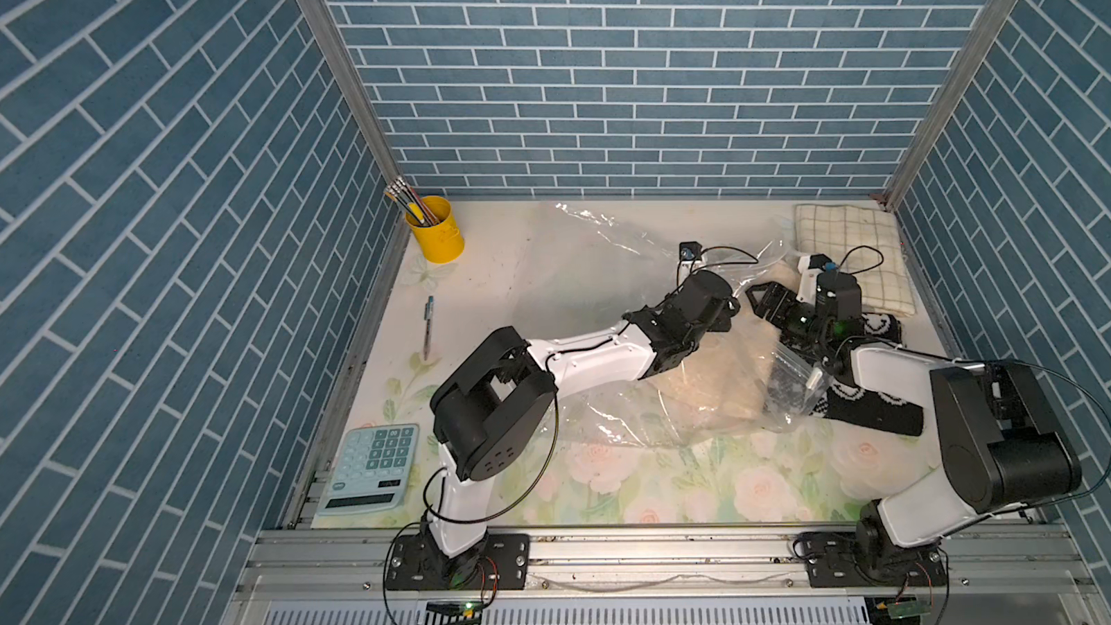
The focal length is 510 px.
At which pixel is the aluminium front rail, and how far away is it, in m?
(678, 585), 0.740 m
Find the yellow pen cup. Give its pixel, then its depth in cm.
(441, 241), 105.3 cm
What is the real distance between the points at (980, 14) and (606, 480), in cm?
105.1
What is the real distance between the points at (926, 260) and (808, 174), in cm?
32.3
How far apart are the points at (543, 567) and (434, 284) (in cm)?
58.1
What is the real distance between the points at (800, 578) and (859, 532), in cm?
12.8
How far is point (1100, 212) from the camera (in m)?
0.717
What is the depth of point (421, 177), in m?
1.224
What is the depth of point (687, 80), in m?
1.020
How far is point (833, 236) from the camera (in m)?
1.112
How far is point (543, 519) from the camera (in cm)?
79.3
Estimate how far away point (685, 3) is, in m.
0.903
